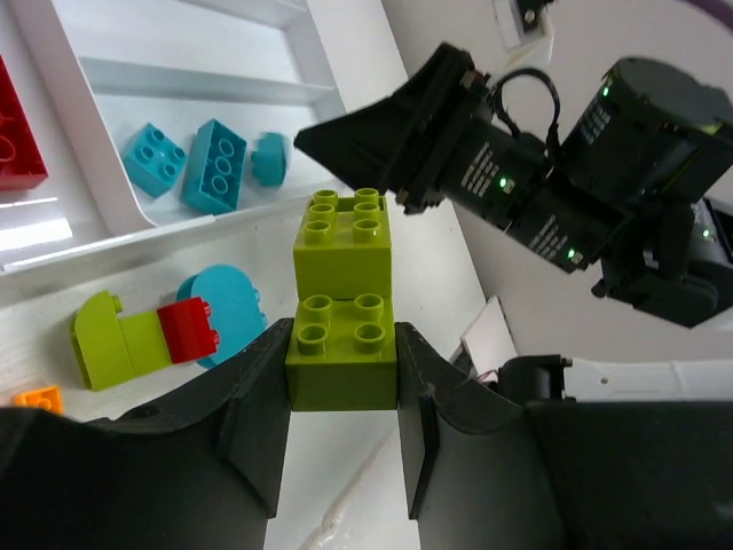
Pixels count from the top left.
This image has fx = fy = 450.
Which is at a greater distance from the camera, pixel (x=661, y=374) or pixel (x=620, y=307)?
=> pixel (x=620, y=307)
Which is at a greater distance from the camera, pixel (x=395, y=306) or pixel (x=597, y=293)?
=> pixel (x=395, y=306)
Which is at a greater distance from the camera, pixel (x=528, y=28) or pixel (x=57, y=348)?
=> pixel (x=528, y=28)
